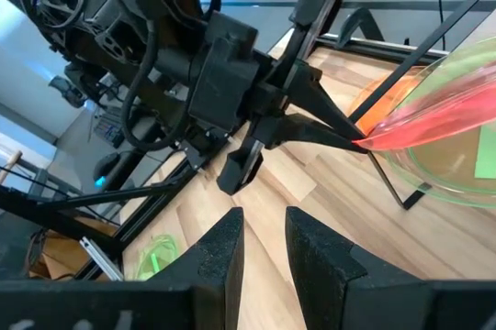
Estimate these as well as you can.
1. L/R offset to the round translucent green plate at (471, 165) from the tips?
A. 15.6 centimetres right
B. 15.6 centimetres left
A. 15.6 centimetres right
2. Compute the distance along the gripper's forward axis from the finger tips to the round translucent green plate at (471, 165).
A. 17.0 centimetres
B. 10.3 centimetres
B. 10.3 centimetres
